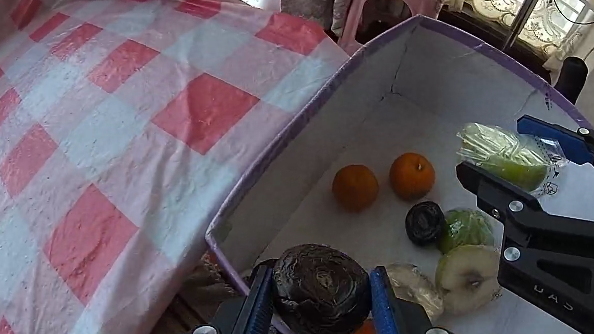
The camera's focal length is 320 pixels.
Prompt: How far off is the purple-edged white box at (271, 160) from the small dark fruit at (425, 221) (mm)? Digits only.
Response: 157

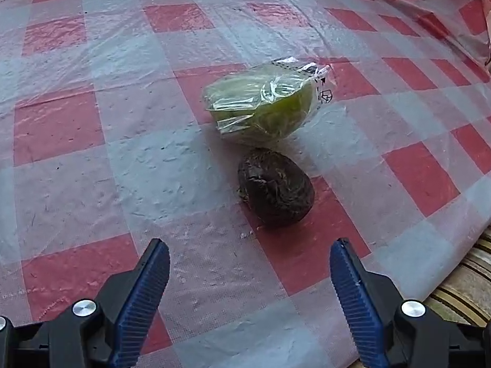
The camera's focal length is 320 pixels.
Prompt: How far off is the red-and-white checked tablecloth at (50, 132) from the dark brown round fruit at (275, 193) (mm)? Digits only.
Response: 134

